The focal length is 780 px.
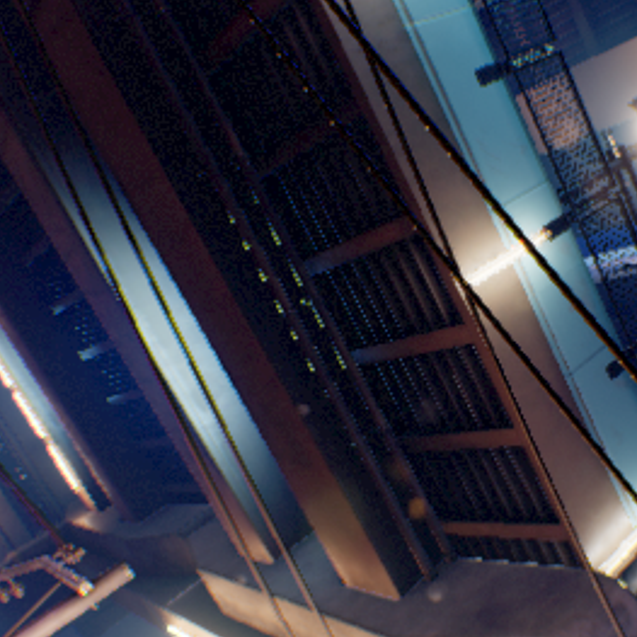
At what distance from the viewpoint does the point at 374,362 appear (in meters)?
13.2

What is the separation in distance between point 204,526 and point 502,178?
53.1 feet

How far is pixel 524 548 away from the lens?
1302 centimetres

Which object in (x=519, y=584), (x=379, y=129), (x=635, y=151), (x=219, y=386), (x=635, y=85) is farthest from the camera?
(x=635, y=85)

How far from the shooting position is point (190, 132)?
12.7 m

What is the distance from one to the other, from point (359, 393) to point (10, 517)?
3860cm

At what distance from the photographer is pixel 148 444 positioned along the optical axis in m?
27.7

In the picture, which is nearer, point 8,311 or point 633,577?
point 633,577

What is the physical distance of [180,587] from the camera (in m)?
24.6

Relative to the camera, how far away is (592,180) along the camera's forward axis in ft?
39.6

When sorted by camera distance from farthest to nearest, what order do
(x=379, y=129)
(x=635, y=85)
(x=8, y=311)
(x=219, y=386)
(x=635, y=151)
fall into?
(x=8, y=311) → (x=635, y=85) → (x=219, y=386) → (x=635, y=151) → (x=379, y=129)

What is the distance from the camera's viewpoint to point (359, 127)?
11433mm

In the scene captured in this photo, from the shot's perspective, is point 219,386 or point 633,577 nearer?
point 633,577

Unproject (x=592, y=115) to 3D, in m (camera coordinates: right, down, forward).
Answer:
(8.71, -6.47, 23.65)

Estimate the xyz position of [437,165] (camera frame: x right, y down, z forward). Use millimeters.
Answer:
(1709, -2131, 10861)

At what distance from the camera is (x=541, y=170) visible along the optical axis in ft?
38.5

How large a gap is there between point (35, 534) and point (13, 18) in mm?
36618

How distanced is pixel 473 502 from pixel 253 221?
6093mm

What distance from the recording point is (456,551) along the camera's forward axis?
14.3 m

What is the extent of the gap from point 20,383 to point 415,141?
2557 centimetres

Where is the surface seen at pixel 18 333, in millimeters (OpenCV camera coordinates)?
(-9391, 553, 27867)

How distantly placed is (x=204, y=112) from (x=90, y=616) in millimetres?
68307

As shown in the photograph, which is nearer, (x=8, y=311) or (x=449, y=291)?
(x=449, y=291)
